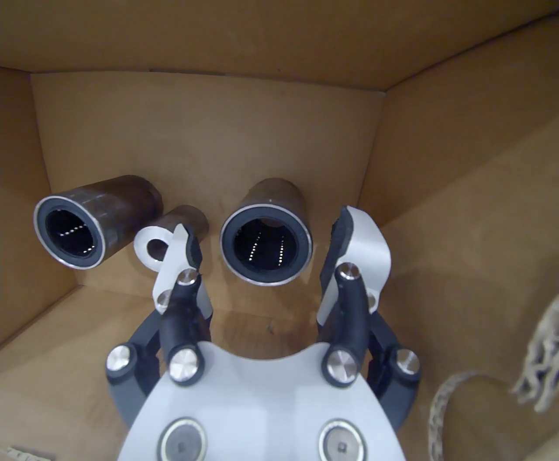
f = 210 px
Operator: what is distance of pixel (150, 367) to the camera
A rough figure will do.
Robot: 3 inches
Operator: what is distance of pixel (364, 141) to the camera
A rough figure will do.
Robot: 6 inches
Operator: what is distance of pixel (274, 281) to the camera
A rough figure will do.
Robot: 5 inches
